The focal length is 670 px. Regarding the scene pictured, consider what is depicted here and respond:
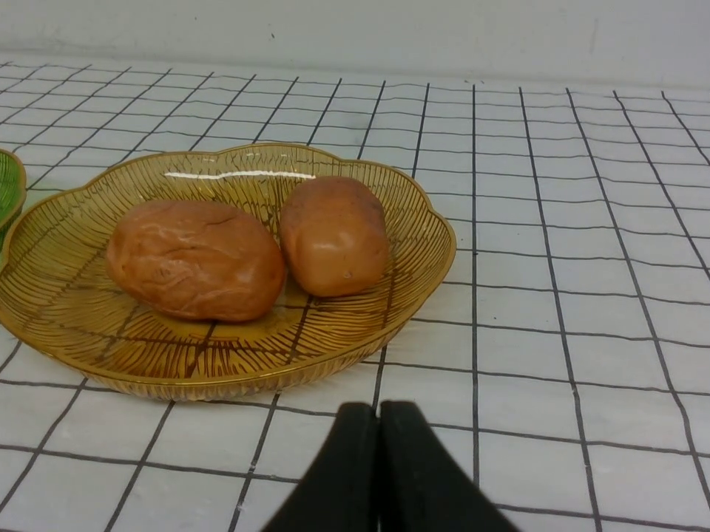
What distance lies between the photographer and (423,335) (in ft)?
1.207

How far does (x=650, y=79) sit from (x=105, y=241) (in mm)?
570

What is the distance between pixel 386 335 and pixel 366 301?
0.072 meters

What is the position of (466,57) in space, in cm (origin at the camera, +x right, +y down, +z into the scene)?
(11.8, -22.2, 72.0)

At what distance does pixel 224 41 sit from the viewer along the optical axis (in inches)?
29.50

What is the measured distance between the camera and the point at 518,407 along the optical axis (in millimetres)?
323

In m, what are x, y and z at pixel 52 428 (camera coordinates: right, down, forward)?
(-0.139, 0.075, 0.310)

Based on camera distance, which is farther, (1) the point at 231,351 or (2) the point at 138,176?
(2) the point at 138,176

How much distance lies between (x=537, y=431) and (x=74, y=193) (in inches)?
12.27

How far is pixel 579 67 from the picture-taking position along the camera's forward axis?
0.708 m

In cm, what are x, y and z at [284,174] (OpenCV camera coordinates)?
(-4.9, -6.3, 46.3)

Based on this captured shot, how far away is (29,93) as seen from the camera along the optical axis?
0.683m

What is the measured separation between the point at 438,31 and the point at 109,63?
1.203 feet

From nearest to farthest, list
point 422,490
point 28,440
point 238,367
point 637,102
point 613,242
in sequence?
1. point 422,490
2. point 28,440
3. point 238,367
4. point 613,242
5. point 637,102

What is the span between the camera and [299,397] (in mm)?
327

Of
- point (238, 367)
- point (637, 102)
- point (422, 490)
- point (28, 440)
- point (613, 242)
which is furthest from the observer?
point (637, 102)

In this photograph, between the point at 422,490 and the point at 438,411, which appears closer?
the point at 422,490

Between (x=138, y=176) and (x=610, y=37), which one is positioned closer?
(x=138, y=176)

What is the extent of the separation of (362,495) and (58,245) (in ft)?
1.226

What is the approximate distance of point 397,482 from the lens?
89mm

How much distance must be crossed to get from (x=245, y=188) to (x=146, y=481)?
23.1 cm

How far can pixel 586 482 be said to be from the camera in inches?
11.32

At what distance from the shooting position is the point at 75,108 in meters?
0.649
